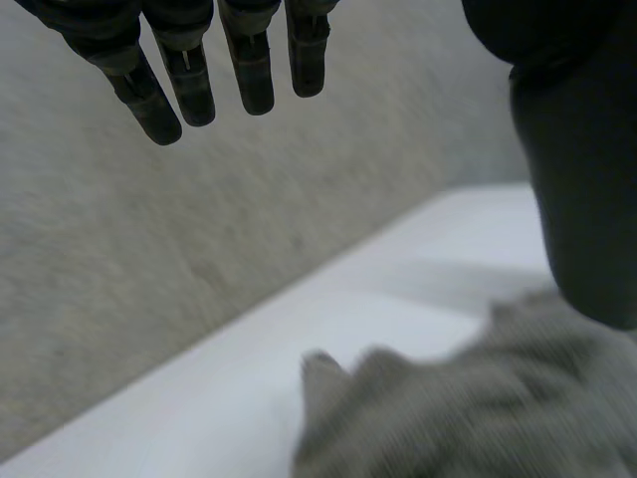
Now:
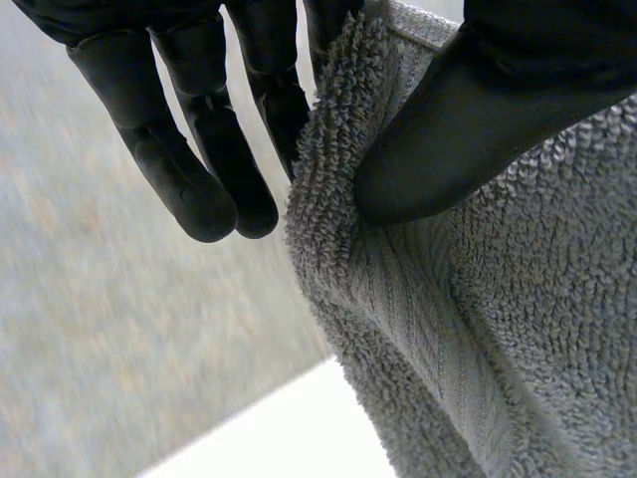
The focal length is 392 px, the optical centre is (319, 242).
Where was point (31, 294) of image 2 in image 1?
out of view
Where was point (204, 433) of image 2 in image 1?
[69, 427]
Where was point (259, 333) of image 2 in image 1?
[141, 311]
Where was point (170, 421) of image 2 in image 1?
[23, 415]
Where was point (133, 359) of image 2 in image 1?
out of view
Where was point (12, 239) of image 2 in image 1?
out of view
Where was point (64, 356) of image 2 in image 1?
out of view
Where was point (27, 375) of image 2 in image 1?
out of view
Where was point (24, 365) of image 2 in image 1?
out of view
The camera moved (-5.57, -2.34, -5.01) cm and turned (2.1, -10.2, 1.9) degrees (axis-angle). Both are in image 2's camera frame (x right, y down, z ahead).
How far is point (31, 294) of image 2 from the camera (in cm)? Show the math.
Match in image 1: out of view, so can't triangulate
Estimated depth: about 57.4 cm
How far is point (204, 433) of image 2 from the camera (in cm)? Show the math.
Match in image 1: (69, 427)
Lens distortion: small
Corrected for the turn = (69, 427) rotated by (-2.1, 10.2, -1.9) degrees = (160, 434)
Shift in x = 160 - 204 = -44 px
Pixels from centre = 160 - 319 = -159 px
Depth = (focal length * move right - pixels from centre * move ahead) / shift = (392 * (-5.57) - (-159) * (-5.01)) / (-44) = (-2183.44 - 796.59) / (-44) = -2980.03 / (-44) = 67.7 cm
